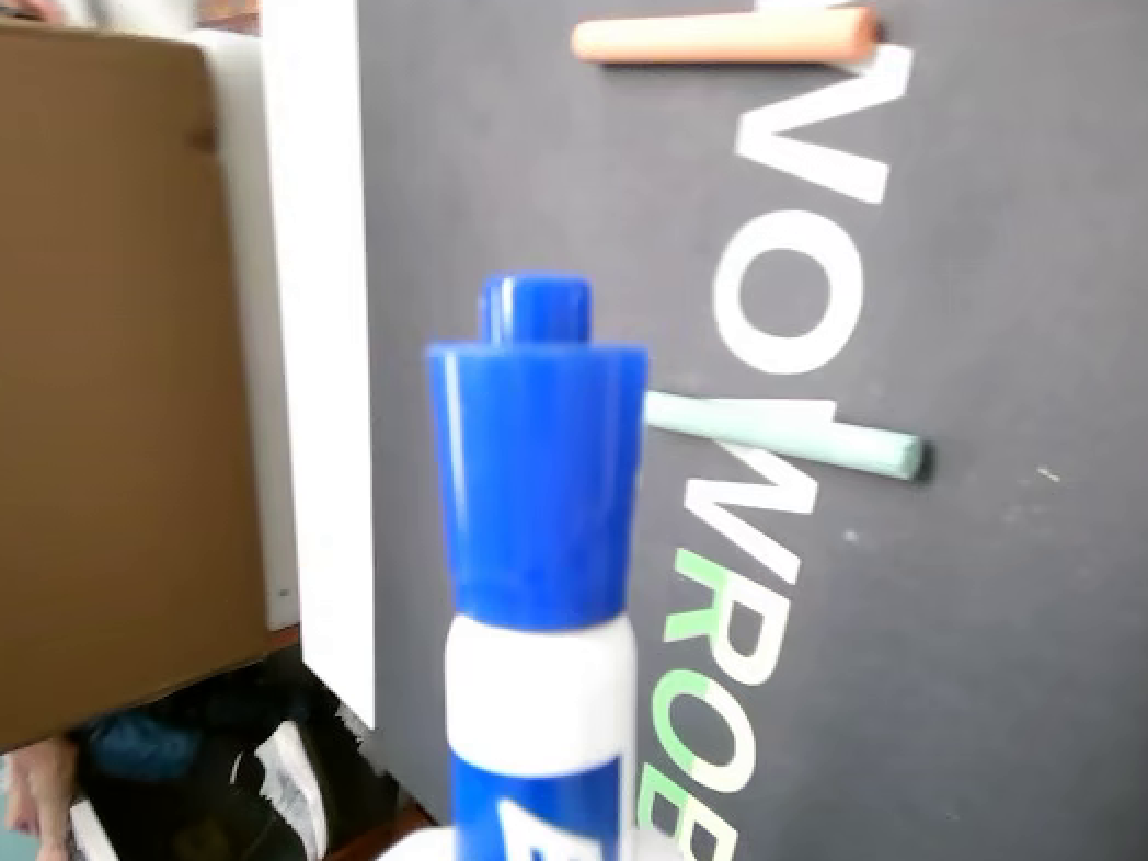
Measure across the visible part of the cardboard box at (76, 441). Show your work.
True size ≈ 39.6 cm
Opposite edges: (76, 29), (76, 724)
Apparent size = 724 − 29 = 695 px
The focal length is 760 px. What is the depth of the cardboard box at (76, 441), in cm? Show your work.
Distance = focal length × true size ÷ apparent size = 760 × 39.6 ÷ 695 = 43.3 cm
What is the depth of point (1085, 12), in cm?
13.4
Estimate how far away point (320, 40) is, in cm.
29.7
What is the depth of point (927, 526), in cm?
17.5
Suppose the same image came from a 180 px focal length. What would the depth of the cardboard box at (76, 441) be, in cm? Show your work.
Distance = focal length × true size ÷ apparent size = 180 × 39.6 ÷ 695 = 10.3 cm
